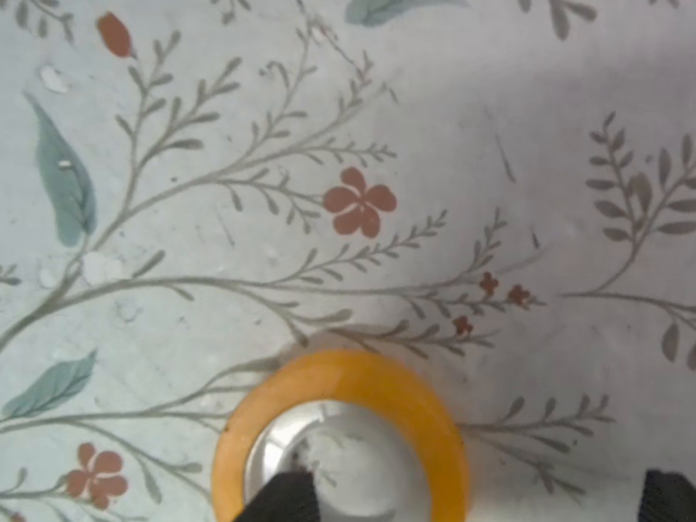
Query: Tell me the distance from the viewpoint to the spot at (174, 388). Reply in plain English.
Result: From the viewpoint of this photo, the spot at (174, 388) is 135 millimeters away.
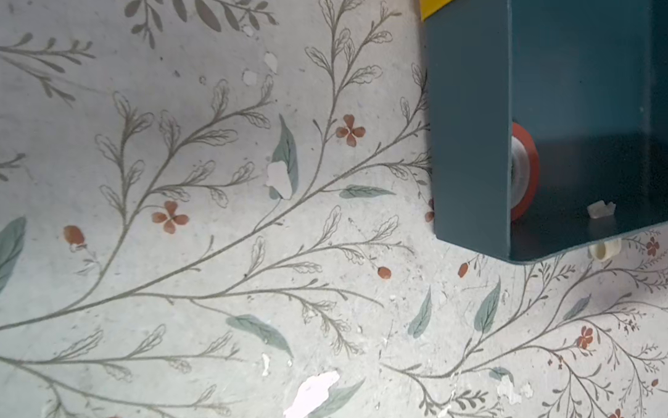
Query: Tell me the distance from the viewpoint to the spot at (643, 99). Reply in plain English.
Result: From the viewpoint of this photo, the spot at (643, 99) is 254 millimeters away.
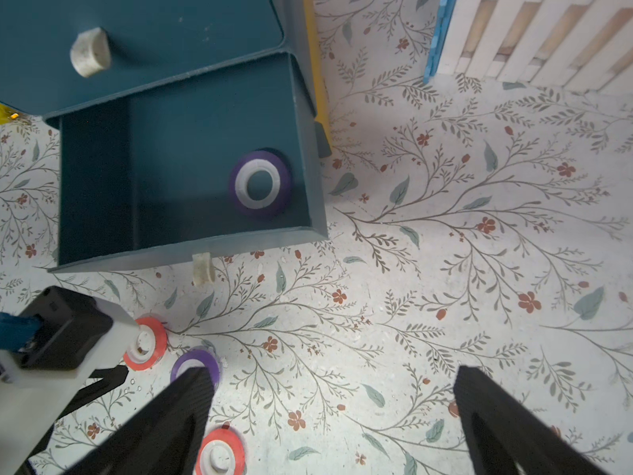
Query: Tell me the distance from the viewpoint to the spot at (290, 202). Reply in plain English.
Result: From the viewpoint of this photo, the spot at (290, 202) is 226 millimeters away.
